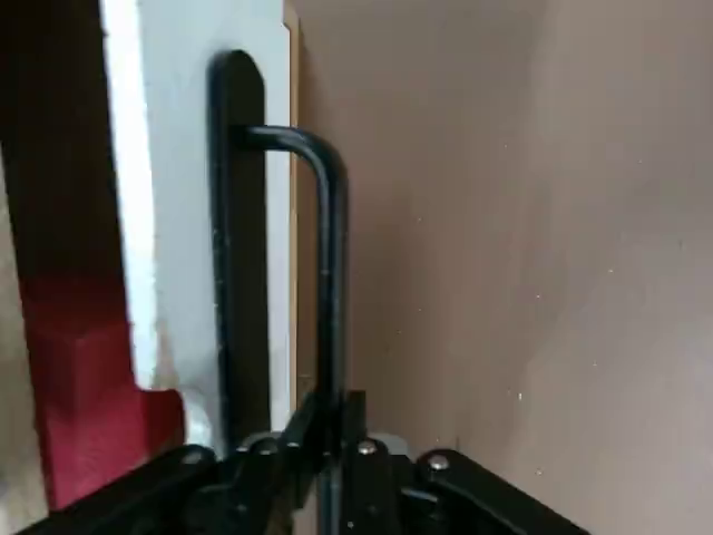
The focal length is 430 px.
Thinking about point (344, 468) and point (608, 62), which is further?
point (608, 62)

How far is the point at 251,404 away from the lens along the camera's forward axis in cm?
15.6

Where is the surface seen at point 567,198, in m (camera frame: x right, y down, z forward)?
(0.115, -0.041, 0.237)

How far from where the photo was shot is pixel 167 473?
99 millimetres

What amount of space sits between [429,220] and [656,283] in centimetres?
12.9

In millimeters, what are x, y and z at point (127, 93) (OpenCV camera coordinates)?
(-57, -44, 105)

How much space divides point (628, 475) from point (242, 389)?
245 mm

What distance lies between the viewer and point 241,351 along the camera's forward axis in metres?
0.147

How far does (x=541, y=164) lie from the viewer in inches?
9.28

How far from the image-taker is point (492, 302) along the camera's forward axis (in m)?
0.258

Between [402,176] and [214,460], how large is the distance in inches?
7.52

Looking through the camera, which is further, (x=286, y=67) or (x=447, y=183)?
(x=447, y=183)

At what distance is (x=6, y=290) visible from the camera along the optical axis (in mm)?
121

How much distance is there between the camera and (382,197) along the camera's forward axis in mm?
260

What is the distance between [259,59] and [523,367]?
219mm

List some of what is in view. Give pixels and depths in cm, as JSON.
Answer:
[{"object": "red bag", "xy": [84, 391], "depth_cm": 14.6}]

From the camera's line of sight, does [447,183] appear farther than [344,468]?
Yes

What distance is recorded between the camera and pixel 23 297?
0.167 metres
